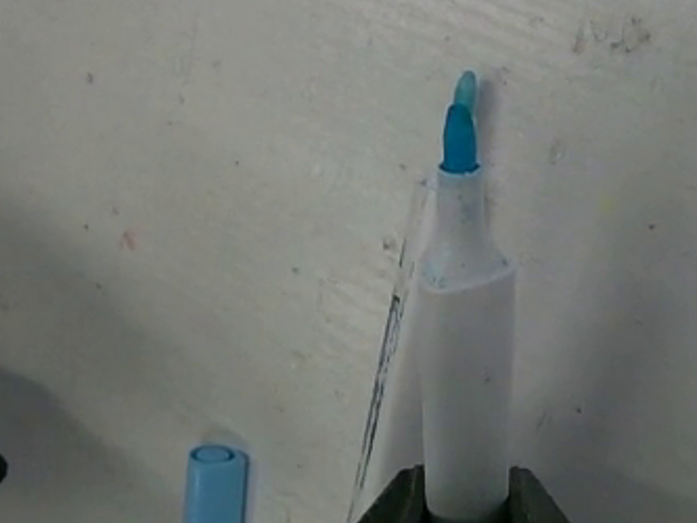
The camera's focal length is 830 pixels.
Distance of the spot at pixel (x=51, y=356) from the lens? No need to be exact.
About 8 in

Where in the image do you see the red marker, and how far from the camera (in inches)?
I can't see the red marker here.

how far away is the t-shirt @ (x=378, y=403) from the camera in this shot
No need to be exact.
No t-shirt in view, so I can't say.

